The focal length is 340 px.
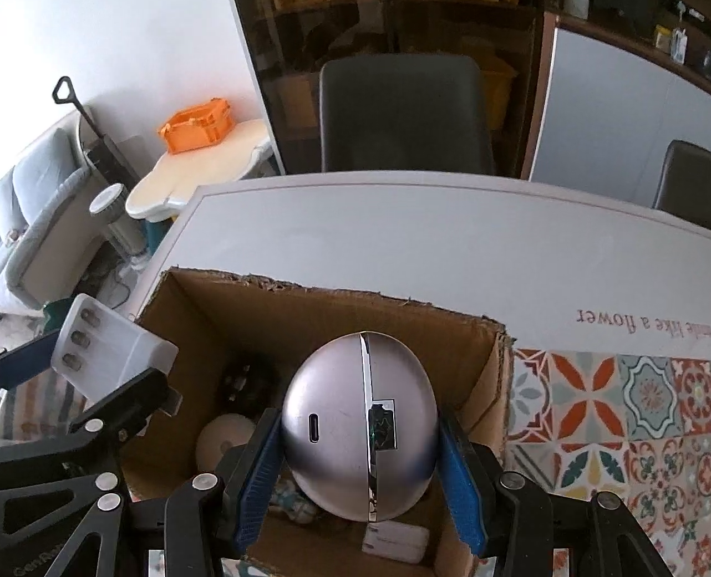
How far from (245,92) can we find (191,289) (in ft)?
4.50

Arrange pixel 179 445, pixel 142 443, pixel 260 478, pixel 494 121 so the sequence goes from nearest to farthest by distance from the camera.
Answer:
pixel 260 478 < pixel 142 443 < pixel 179 445 < pixel 494 121

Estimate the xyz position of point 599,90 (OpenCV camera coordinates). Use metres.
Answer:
(0.630, -0.550, 0.614)

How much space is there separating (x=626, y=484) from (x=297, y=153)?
4.136 ft

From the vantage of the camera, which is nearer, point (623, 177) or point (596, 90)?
point (596, 90)

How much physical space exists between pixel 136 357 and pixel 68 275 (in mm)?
1884

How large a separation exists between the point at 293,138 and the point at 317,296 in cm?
109.5

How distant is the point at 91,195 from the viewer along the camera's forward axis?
142.0 centimetres

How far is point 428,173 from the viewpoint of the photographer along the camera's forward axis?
50.7cm

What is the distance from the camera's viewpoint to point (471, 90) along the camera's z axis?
0.65 meters

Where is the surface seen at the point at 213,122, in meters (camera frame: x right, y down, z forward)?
(-0.563, -0.684, 1.183)

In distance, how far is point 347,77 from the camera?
66.8cm

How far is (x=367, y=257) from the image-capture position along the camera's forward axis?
1.353 ft

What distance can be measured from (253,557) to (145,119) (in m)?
1.89

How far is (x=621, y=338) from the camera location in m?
0.30

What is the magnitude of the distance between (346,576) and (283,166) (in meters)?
1.23

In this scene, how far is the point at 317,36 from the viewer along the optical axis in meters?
0.85

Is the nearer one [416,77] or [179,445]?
[179,445]

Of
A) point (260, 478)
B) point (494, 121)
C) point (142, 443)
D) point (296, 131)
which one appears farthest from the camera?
point (296, 131)

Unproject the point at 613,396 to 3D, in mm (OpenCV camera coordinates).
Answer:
(266, 102, 265)

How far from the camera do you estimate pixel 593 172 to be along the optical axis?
2.671 feet

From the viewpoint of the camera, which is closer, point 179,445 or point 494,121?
point 179,445

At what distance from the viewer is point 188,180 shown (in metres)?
1.10
